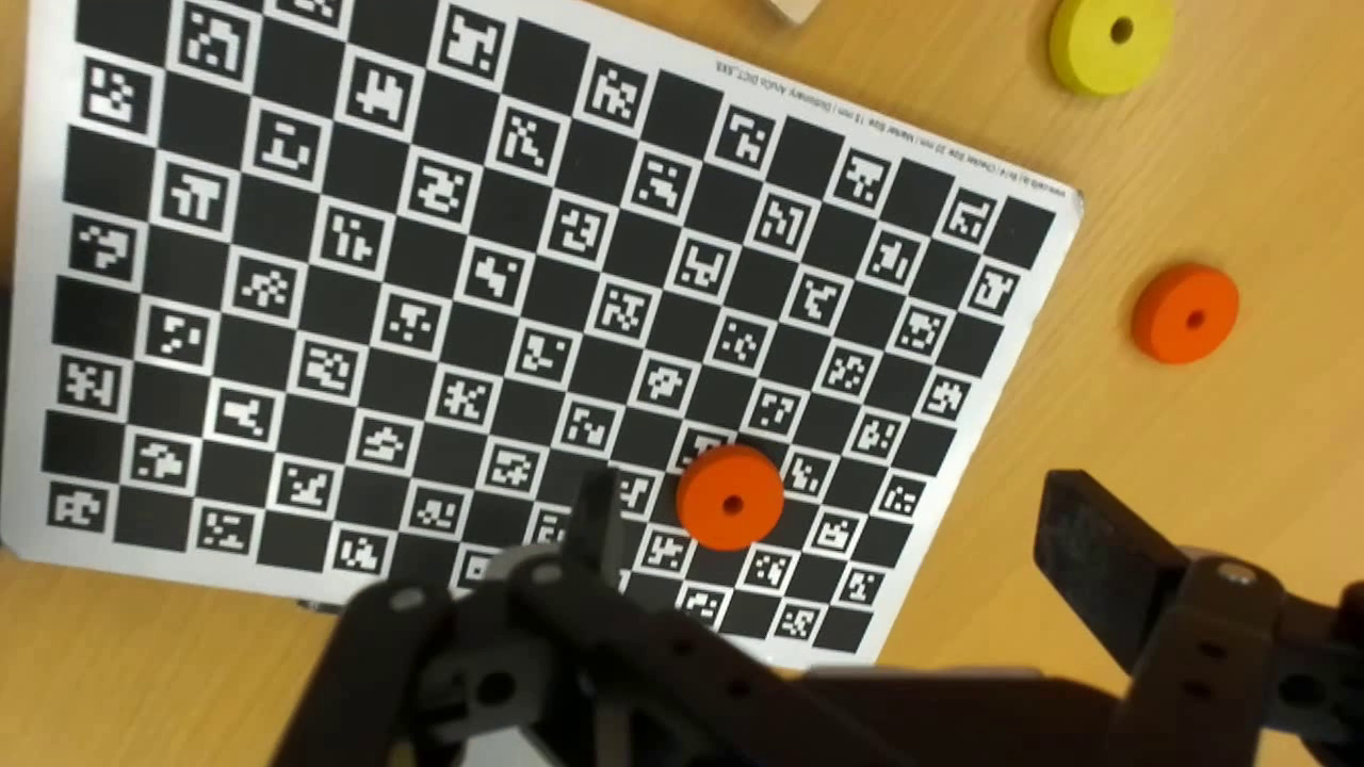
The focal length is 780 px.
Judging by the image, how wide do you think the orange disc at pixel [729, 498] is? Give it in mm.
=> approximately 36 mm
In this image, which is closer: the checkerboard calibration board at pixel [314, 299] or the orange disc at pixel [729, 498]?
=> the checkerboard calibration board
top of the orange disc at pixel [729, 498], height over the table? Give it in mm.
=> approximately 27 mm
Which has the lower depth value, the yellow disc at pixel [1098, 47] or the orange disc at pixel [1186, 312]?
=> the yellow disc
